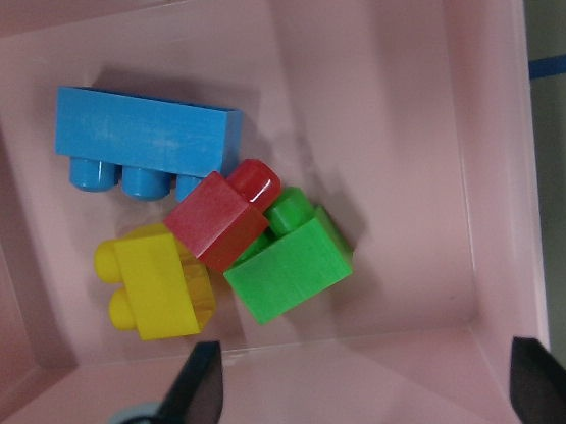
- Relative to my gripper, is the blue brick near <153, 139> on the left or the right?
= left
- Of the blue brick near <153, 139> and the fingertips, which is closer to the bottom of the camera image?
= the fingertips
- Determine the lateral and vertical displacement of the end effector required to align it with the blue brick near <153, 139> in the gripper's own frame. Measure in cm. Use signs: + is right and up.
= (-10.6, 6.8)
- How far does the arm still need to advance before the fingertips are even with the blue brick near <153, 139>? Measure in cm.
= 10.3
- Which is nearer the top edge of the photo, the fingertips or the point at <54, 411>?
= the fingertips
